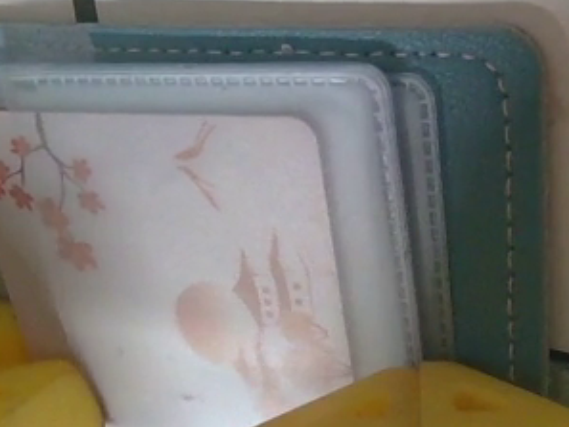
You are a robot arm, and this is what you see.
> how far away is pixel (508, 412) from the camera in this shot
It's about 7.6 cm away.
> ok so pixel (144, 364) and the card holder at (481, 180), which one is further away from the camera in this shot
I'd go with pixel (144, 364).
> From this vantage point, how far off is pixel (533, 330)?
That's 8.7 cm.
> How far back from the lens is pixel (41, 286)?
11.4 cm.
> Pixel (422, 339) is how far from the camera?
Maybe 9.4 cm.
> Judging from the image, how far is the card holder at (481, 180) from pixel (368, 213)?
roughly 1.3 cm
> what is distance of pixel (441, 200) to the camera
About 8.4 cm from the camera.
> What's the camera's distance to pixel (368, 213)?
It's 8.6 cm away.
